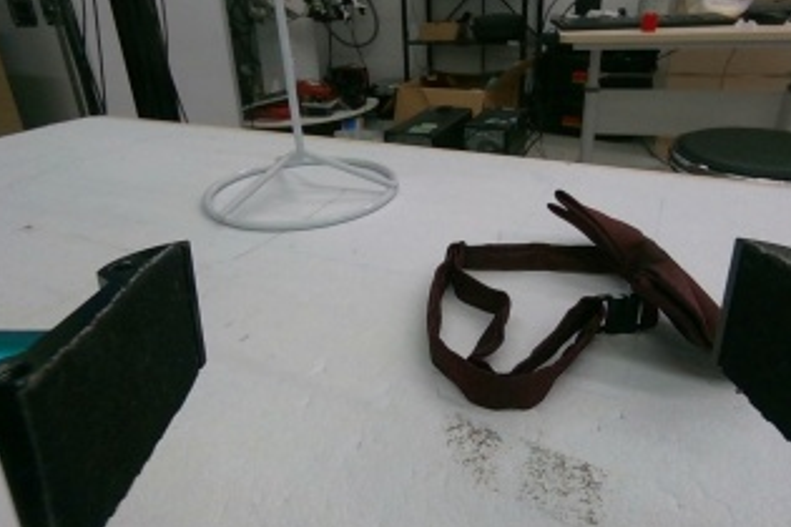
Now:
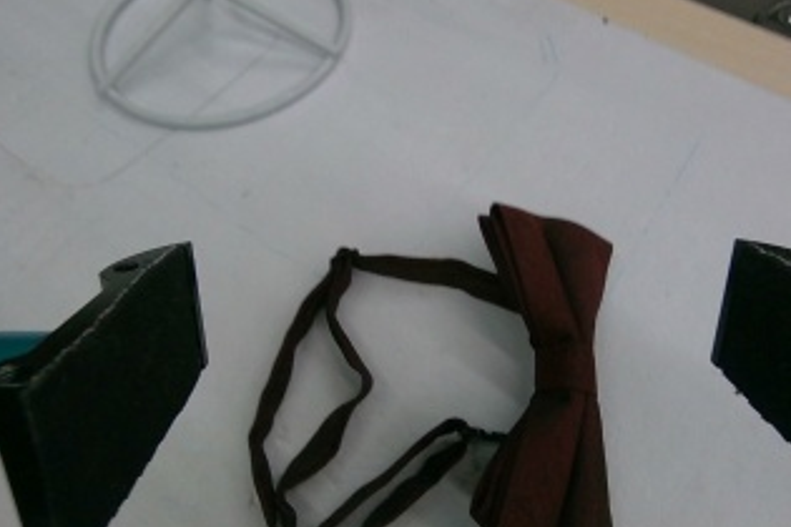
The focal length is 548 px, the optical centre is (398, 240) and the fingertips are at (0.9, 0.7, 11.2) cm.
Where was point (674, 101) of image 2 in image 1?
[637, 185]
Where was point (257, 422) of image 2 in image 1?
[431, 330]
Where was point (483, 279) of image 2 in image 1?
[562, 253]
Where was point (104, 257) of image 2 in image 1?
[248, 292]
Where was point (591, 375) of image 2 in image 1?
[670, 260]
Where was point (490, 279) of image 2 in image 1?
[568, 251]
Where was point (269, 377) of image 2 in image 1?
[427, 311]
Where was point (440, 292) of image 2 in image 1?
[531, 274]
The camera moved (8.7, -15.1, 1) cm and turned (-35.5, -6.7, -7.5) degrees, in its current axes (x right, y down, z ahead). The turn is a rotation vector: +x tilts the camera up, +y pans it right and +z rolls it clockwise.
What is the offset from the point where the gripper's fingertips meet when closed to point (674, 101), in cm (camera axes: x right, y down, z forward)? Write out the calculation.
In image 1: (637, 185)
Lens distortion: small
Corrected for the turn = (637, 185) rotated by (35.5, 6.7, 7.5) degrees = (845, -204)
Disparity in y = -204 - 101 = -305 px
Pixels from centre = -204 - 240 = -444 px
Depth = (focal length × move down - pixels from centre × move ahead) / disparity = (548 × (-15.1) - (-444) × 1) / (-305) = (-8274.8 - (-444)) / (-305) = -7830.8 / (-305) = 25.7 cm
Right of the camera = (x - centre x) × depth / focal length = (674 - 398) × 25.7 / 548 = 12.9 cm
Down from the camera = (y - centre y) × depth / focal length = (101 - 240) × 25.7 / 548 = -6.5 cm
From the fingertips = (right, down, depth) - fingertips = (12.9, -6.5, 25.7) - (0.9, 0.7, 11.2) = (12.0, -7.2, 14.5) cm
Between the fingers? no
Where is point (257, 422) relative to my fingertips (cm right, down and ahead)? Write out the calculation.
In image 1: (431, 330)
Lens distortion: small
Corrected for the turn = (431, 330) rotated by (35.5, 6.7, 7.5) degrees = (516, -21)
Disparity in y = -21 - 422 = -443 px
Pixels from centre = -21 - 240 = -261 px
Depth = (focal length × move down - pixels from centre × move ahead) / disparity = (548 × (-15.1) - (-261) × 1) / (-443) = (-8274.8 - (-261)) / (-443) = -8013.8 / (-443) = 18.1 cm
Right of the camera = (x - centre x) × depth / focal length = (257 - 398) × 18.1 / 548 = -4.7 cm
Down from the camera = (y - centre y) × depth / focal length = (422 - 240) × 18.1 / 548 = 6.0 cm
From the fingertips = (right, down, depth) - fingertips = (-4.7, 6.0, 18.1) - (0.9, 0.7, 11.2) = (-5.6, 5.3, 6.9) cm
Between the fingers? no
